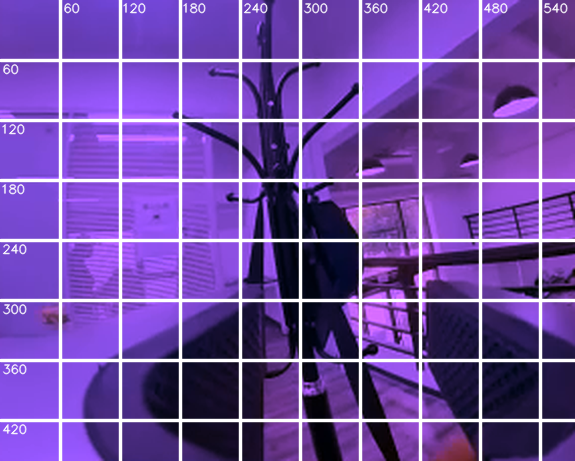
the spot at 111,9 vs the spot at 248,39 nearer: spot at 111,9
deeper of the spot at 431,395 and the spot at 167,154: spot at 167,154
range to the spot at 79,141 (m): 2.19
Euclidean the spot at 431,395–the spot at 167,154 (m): 2.78
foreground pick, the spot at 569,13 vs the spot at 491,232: spot at 569,13
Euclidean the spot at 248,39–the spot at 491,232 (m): 6.79
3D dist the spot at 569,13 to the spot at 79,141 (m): 6.45
